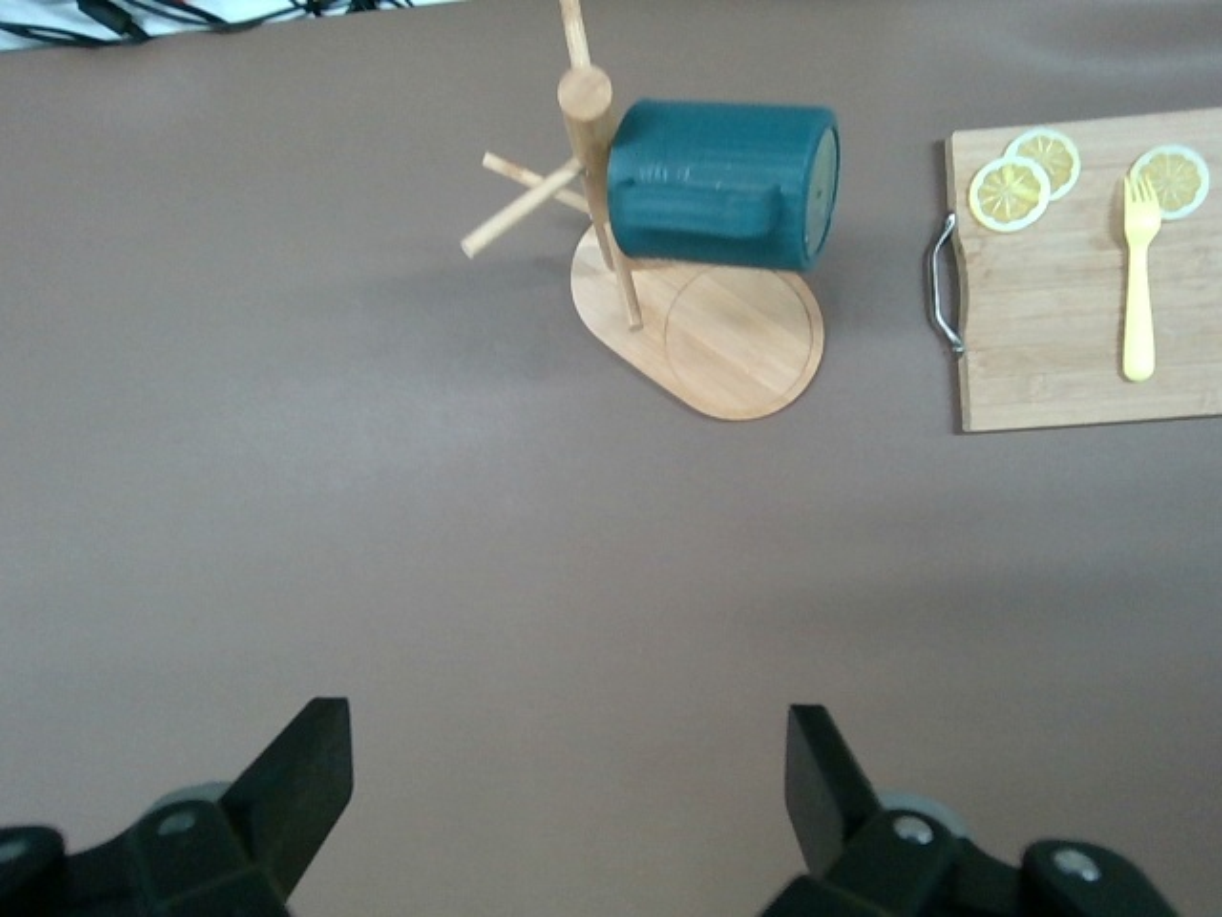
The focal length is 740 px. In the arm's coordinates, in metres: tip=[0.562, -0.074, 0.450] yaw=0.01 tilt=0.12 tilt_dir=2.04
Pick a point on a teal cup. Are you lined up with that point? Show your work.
Teal cup: at (715, 182)
Where the gripper would land: (636, 551)
Offset right in the picture ≈ 0.050 m
Offset up in the picture ≈ 0.194 m
Picture right, in the arm's axes = (cos(yaw), sin(yaw)) = (cos(0.01), sin(0.01)) = (1.000, 0.010)
Picture up, in the arm's axes = (-sin(yaw), cos(yaw)) = (-0.010, 1.000)
Move = offset right * picture right + offset up * picture up = 0.050 * (1.000, 0.010) + 0.194 * (-0.010, 1.000) = (0.048, 0.195) m
Target = tip + move = (0.562, -0.074) + (0.048, 0.195) = (0.610, 0.121) m
Distance to move = sqrt(0.048^2 + 0.195^2) = 0.201 m
Lined up (within 0.02 m)? 0.201 >= 0.02, so no
